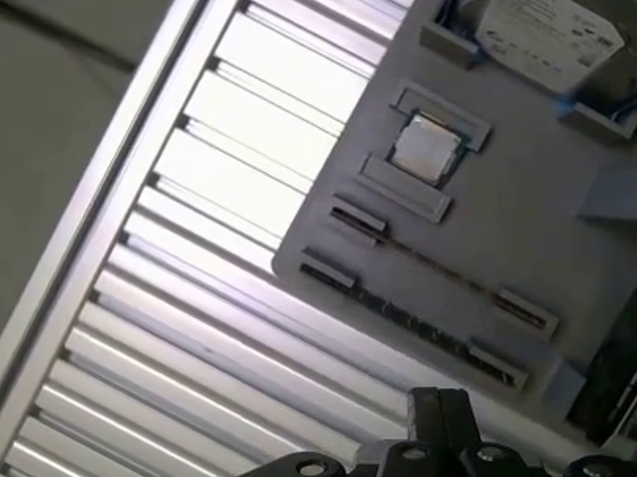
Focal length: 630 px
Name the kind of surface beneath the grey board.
metal rollers, like a conveyor
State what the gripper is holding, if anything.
nothing
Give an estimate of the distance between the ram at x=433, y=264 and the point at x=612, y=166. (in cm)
11.7 centimeters
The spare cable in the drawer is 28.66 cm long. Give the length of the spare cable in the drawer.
28.66 cm
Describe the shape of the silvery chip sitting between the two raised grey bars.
roughly square
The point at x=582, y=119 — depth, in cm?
32.0 centimeters
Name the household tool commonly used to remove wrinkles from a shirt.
an iron
